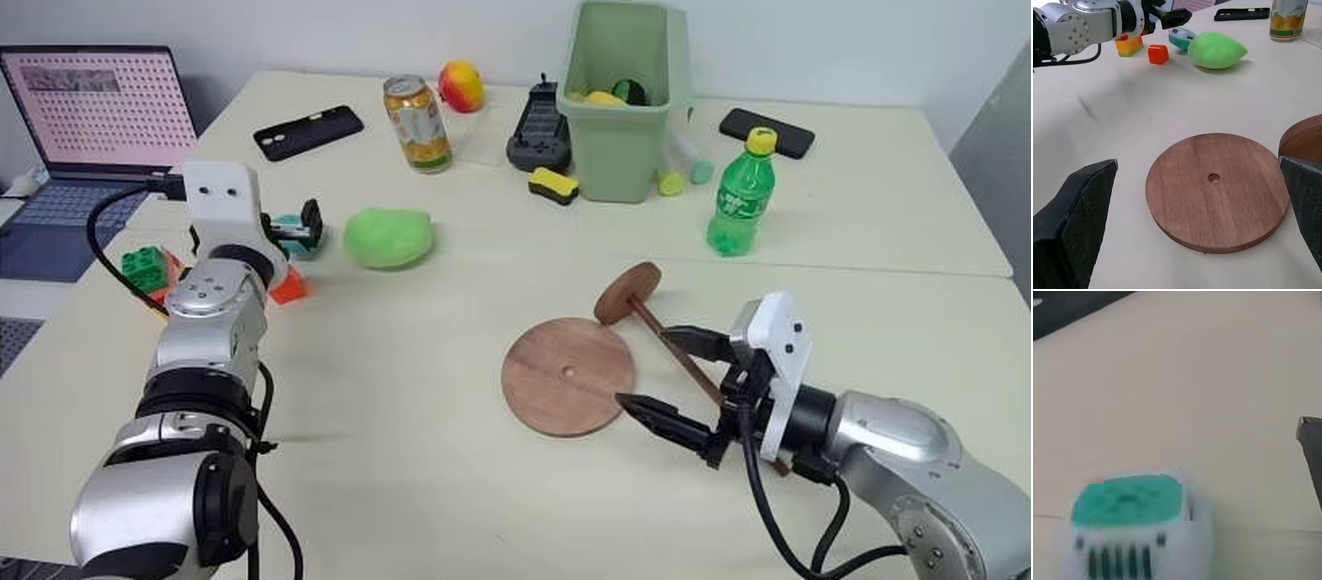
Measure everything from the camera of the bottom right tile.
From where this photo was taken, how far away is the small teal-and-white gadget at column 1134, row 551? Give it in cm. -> approximately 14.7 centimetres
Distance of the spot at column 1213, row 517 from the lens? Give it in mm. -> approximately 183 millimetres
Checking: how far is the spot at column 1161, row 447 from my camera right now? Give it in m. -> approximately 0.222 metres
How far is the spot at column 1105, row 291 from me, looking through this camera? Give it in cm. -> approximately 34.5 centimetres
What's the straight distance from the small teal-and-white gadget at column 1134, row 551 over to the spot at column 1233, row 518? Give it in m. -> approximately 0.048 metres
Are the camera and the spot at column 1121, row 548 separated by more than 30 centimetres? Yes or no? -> no
